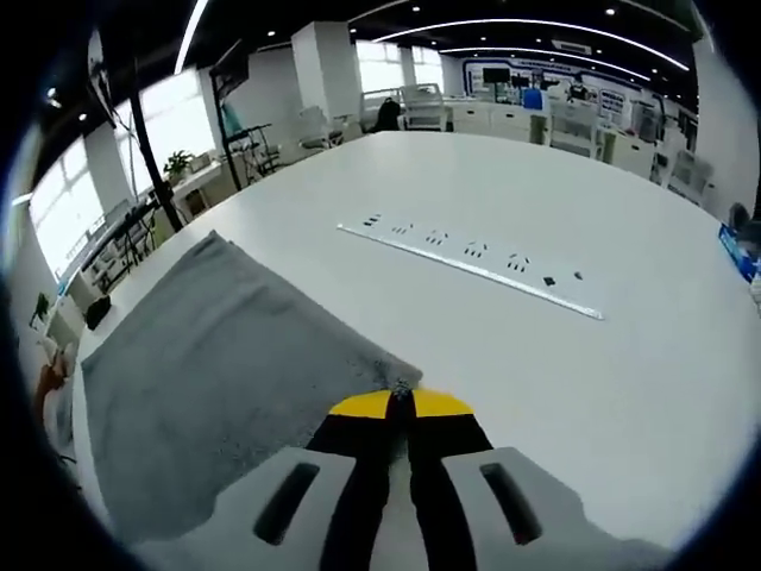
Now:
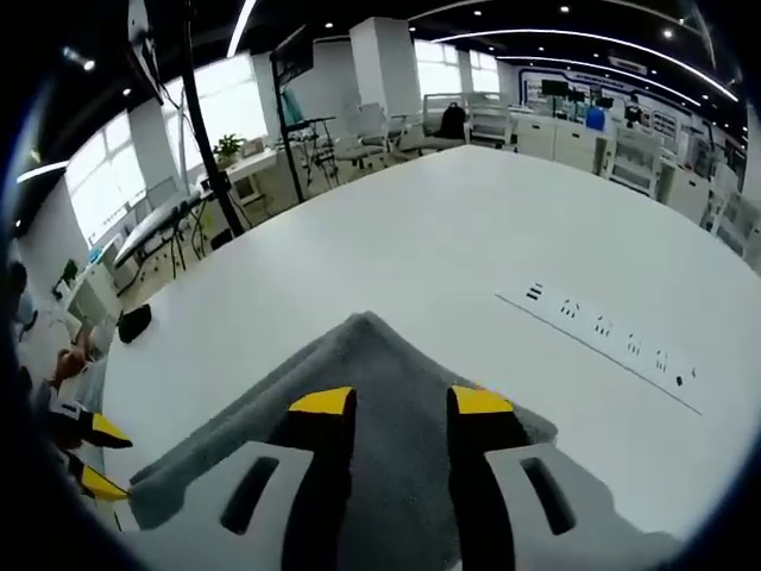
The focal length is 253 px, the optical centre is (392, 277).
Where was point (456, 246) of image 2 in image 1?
[322, 203]
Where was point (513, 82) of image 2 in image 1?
[457, 74]
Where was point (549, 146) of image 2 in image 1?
[486, 129]
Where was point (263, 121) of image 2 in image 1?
[210, 136]
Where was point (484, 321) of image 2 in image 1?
[319, 245]
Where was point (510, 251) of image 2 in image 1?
[366, 198]
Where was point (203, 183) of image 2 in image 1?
[150, 194]
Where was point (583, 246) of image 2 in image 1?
[444, 185]
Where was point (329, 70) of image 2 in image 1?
[273, 78]
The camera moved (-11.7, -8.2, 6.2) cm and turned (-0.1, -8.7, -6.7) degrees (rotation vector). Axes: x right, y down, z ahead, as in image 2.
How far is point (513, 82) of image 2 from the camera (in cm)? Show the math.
Match in image 1: (457, 74)
Lens distortion: too large to triangulate
Depth ~ 455.5 cm
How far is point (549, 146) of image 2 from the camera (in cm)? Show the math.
Match in image 1: (486, 129)
Lens distortion: too large to triangulate
Depth ~ 176.4 cm
